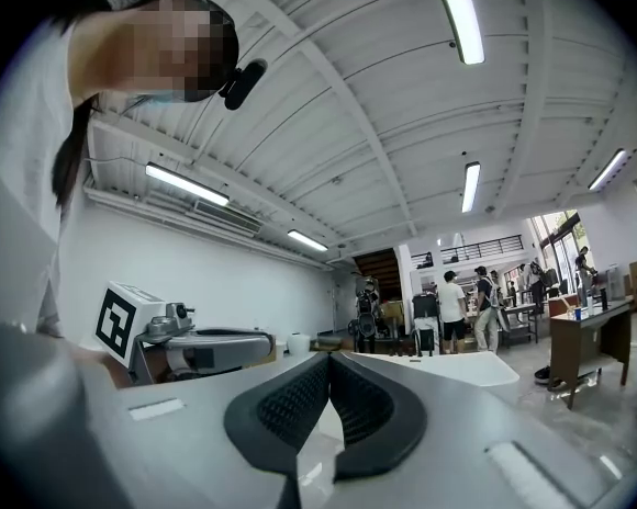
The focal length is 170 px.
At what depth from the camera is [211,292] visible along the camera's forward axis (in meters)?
2.837

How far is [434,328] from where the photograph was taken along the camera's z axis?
8.085 ft

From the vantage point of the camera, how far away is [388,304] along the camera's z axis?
359.6 centimetres

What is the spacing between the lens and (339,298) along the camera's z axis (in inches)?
216.86

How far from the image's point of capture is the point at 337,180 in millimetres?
2236

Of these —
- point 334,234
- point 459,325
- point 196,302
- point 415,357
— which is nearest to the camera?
point 415,357

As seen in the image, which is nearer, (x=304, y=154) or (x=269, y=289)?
(x=304, y=154)

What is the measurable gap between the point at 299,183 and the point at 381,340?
137.00 inches

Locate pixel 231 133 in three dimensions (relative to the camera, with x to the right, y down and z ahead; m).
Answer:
(-0.947, -1.312, 1.502)

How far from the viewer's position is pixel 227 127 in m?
1.437

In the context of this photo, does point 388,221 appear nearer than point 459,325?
No

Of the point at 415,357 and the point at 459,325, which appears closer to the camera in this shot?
the point at 415,357

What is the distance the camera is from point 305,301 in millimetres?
4687

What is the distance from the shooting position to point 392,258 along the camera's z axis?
4.434 m

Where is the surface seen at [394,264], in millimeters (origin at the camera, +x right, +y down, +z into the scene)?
(2203, 284, 4518)

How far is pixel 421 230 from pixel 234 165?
3.778 m

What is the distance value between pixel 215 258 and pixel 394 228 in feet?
12.806

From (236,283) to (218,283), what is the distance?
15.65 inches

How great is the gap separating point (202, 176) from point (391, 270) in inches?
191.64

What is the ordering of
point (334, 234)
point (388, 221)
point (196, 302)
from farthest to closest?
point (334, 234), point (388, 221), point (196, 302)

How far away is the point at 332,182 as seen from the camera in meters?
2.284

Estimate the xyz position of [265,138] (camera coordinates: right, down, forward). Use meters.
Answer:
(-0.594, -1.275, 1.625)

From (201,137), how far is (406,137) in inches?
89.49
